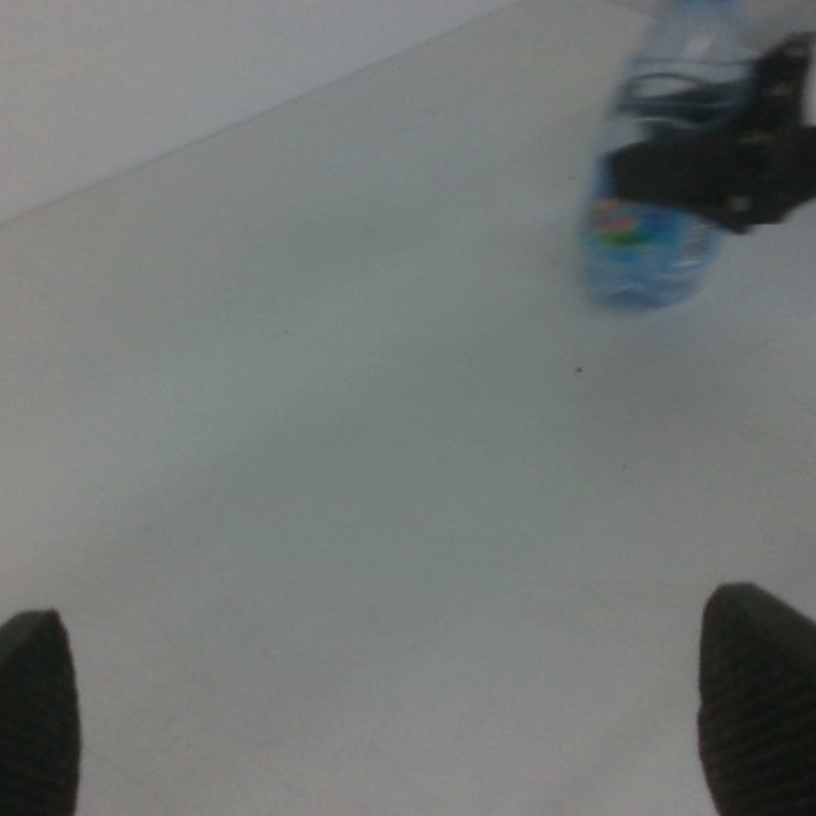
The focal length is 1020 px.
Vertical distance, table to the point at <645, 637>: 0.0 in
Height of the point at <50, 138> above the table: 1.9 in
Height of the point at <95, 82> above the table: 2.8 in
